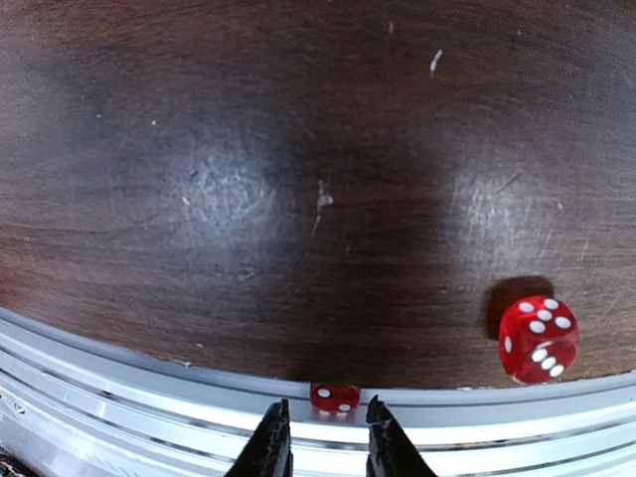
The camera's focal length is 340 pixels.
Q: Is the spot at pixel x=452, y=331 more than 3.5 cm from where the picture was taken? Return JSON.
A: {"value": true}
